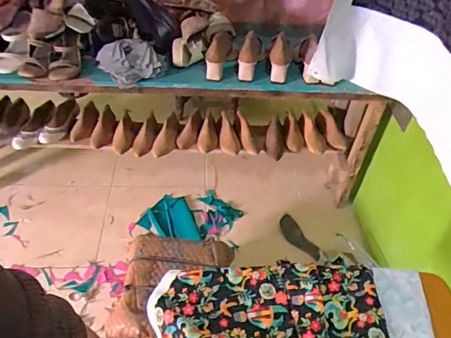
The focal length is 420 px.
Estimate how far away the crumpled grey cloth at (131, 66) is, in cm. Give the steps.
Edges: (97, 62), (166, 62)
Real span ≈ 21.8 cm
Span in the image = 166 - 97 = 69 px
Depth = focal length * real span / span in the image = 420 * 21.8 / 69 = 132.7 cm
